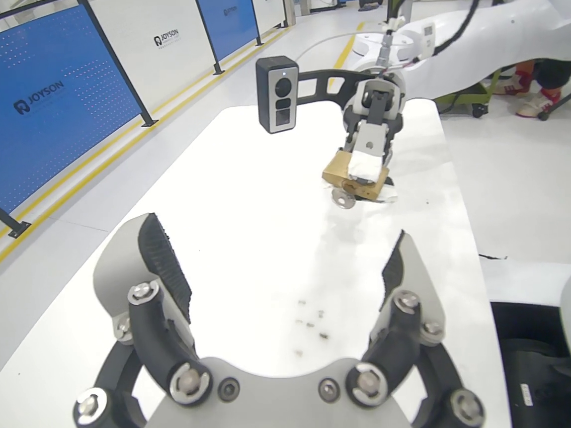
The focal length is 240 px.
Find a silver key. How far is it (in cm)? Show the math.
Position in the image: (343, 198)
Edges: (332, 192), (353, 206)
Size in pixels = sqrt((353 - 332)^2 + (206 - 192)^2) = 25 px
True size ≈ 2.0 cm
Depth = focal length * true size / size in pixels = 240 * 2.0 / 25 = 19.2 cm
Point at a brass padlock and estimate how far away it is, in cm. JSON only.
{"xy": [338, 168], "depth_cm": 18.3}
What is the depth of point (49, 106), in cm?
151.9
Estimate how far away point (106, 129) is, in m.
1.918
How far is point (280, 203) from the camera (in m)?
0.413
